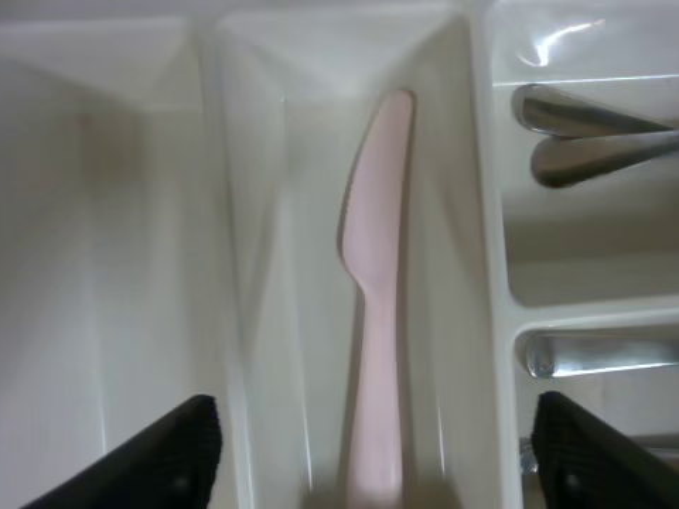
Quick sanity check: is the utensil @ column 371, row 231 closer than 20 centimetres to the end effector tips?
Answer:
Yes.
